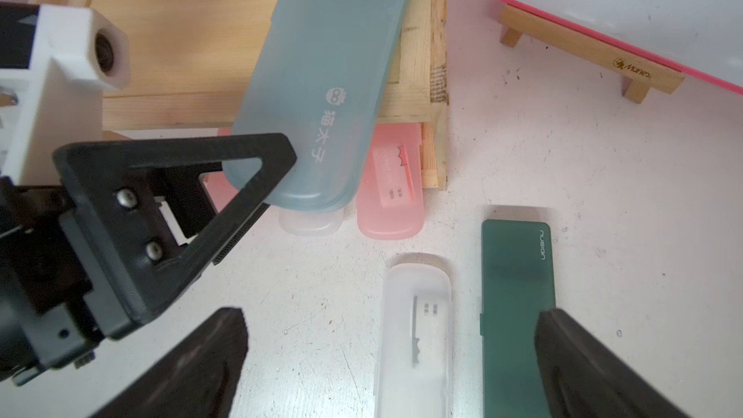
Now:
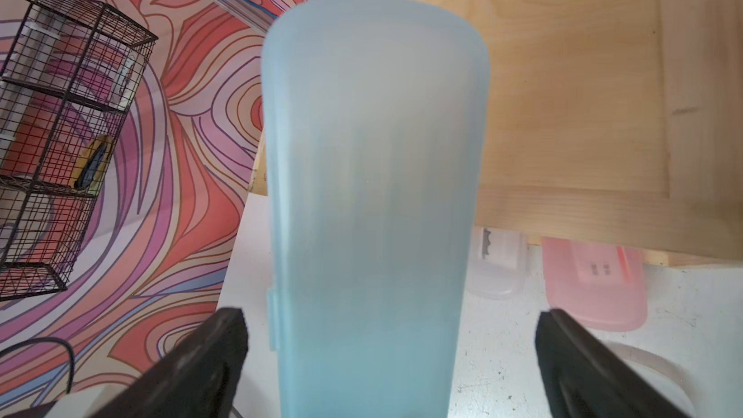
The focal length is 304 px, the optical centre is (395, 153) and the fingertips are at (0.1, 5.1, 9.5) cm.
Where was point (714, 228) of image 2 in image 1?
[419, 98]
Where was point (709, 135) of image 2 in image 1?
[419, 41]
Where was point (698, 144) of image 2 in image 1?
[414, 47]
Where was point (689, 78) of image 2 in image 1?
[413, 8]
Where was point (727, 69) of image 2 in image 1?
out of view
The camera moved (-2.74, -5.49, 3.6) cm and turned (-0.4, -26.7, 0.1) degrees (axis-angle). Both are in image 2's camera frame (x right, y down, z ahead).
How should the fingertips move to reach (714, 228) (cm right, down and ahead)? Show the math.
In image 1: (419, 98)
Lens distortion: small
With the camera's turn undone = (419, 98) rotated by (0.4, 26.7, -0.1) degrees = (579, 86)
Disparity in y = 86 − 228 = -142 px
Pixels from centre = 86 − 153 = -67 px
Depth = (focal length × move down − pixels from centre × move ahead) / disparity = (304 × (-5.49) − (-67) × 3.6) / (-142) = (-1668.96 − (-241.2)) / (-142) = -1427.76 / (-142) = 10.1 cm
Right of the camera ≈ 10.6 cm
Down from the camera ≈ 2.3 cm
From the fingertips = (right, down, depth) − fingertips = (10.6, 2.3, 10.1) − (0.1, 5.1, 9.5) = (10.5, -2.8, 0.6) cm
Would closing now pinch that exact spot? no
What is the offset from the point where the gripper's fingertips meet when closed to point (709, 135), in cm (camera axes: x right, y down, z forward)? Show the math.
In image 1: (419, 41)
Lens distortion: small
With the camera's turn undone = (419, 41) rotated by (0.4, 26.7, -0.1) degrees = (579, 20)
Disparity in x = 579 − 709 = -130 px
Pixels from centre = 579 − 395 = 184 px
Depth = (focal length × move right − pixels from centre × move ahead) / disparity = (304 × (-2.74) − 184 × 3.6) / (-130) = (-832.96 − 662.4) / (-130) = -1495.36 / (-130) = 11.5 cm
Right of the camera = (x − centre x) × depth / focal length = (709 − 395) × 11.5 / 304 = 11.9 cm
Down from the camera = (y − centre y) × depth / focal length = (135 − 153) × 11.5 / 304 = -0.7 cm
From the fingertips = (right, down, depth) − fingertips = (11.9, -0.7, 11.5) − (0.1, 5.1, 9.5) = (11.8, -5.8, 2.0) cm
Would closing now pinch that exact spot? no
